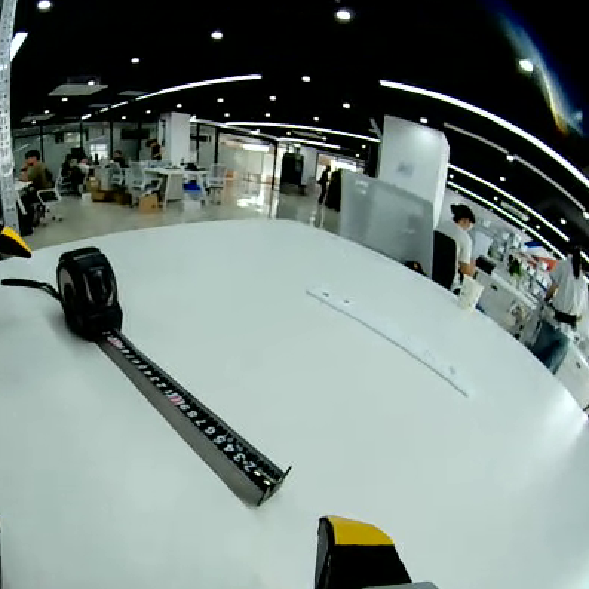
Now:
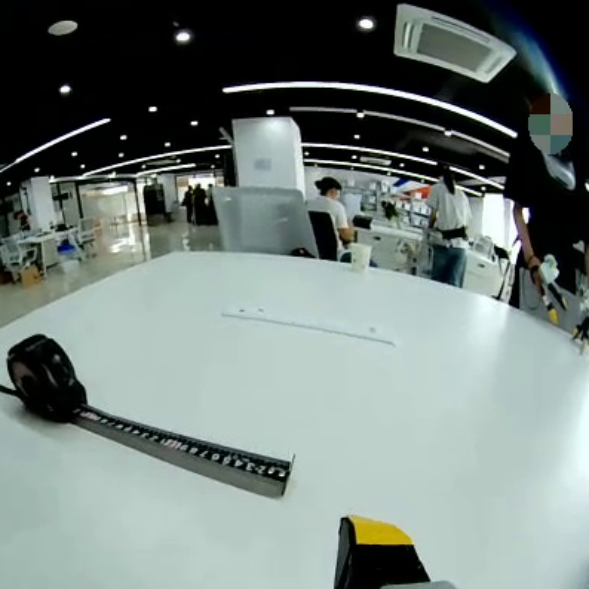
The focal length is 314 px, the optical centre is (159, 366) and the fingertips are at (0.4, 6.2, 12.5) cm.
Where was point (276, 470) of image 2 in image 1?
[264, 474]
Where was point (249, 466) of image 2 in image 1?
[239, 457]
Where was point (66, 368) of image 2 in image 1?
[105, 286]
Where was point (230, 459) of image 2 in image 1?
[224, 439]
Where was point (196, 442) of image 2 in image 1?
[200, 407]
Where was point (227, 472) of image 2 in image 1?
[214, 453]
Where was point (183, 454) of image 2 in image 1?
[180, 414]
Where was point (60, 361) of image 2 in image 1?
[101, 277]
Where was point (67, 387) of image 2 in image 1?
[103, 307]
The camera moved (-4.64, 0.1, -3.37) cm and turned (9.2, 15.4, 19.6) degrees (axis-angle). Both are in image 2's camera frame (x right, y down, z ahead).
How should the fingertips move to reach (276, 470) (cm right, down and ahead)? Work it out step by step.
In image 1: (264, 474)
Lens distortion: noticeable, but triangulation still works here
Corrected for the turn = (264, 474) rotated by (-9.2, -15.4, -19.6) degrees = (219, 496)
Shift in x = 219 - 276 = -57 px
Pixels from centre = 219 - 159 = 60 px
Depth = (focal length · move right - pixels from centre · move ahead) / shift = (314 · (-4.64) - 60 · (-3.37)) / (-57) = (-1456.96 - (-202.2)) / (-57) = -1254.76 / (-57) = 22.0 cm
Right of the camera ≈ 9.0 cm
Down from the camera ≈ 8.0 cm
From the fingertips = (right, down, depth) - fingertips = (9.0, 8.0, 22.0) - (0.4, 6.2, 12.5) = (8.6, 1.8, 9.5) cm
Between the fingers? no
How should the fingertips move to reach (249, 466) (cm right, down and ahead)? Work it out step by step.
In image 1: (239, 457)
Lens distortion: small
Corrected for the turn = (239, 457) rotated by (-9.2, -15.4, -19.6) degrees = (191, 490)
Shift in x = 191 - 249 = -58 px
Pixels from centre = 191 - 159 = 32 px
Depth = (focal length · move right - pixels from centre · move ahead) / shift = (314 · (-4.64) - 32 · (-3.37)) / (-58) = (-1456.96 - (-107.84)) / (-58) = -1349.12 / (-58) = 23.3 cm
Right of the camera ≈ 7.1 cm
Down from the camera ≈ 7.9 cm
From the fingertips = (right, down, depth) - fingertips = (7.1, 7.9, 23.3) - (0.4, 6.2, 12.5) = (6.7, 1.7, 10.8) cm
Between the fingers? no
